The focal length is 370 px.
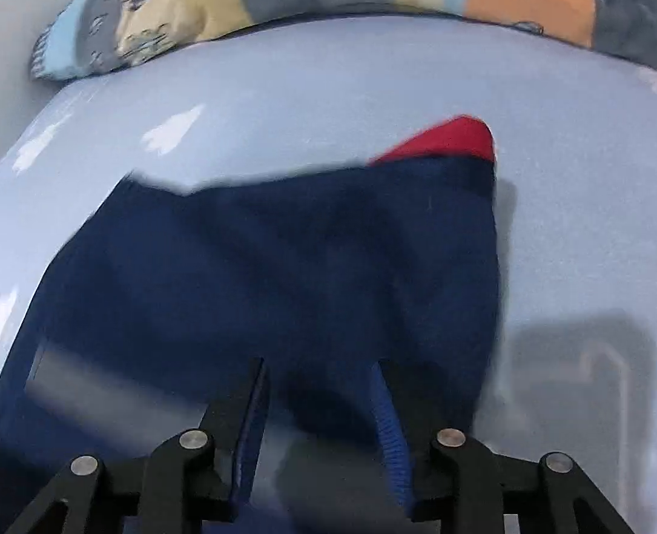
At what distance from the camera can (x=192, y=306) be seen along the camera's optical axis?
164 mm

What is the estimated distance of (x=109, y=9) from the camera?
47.7cm

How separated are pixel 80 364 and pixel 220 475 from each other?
0.14 m

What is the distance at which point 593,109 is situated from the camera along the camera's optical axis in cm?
26.3

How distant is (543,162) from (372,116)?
14.7 cm

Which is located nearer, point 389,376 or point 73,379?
point 389,376

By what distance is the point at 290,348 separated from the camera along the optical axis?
144mm

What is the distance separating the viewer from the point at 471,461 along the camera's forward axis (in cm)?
6.5

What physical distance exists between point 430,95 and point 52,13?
0.96 meters

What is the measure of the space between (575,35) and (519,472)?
19.26 inches

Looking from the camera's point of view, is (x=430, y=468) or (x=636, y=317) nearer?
(x=430, y=468)

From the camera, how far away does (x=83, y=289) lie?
0.18m

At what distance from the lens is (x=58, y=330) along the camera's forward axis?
16.7 centimetres

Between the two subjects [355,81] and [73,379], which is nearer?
[73,379]

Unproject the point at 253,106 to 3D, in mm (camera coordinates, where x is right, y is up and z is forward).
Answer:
(-75, 163, 352)

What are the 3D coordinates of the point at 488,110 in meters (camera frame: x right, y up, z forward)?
(0.137, 0.133, 0.279)

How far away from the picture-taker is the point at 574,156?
9.26 inches
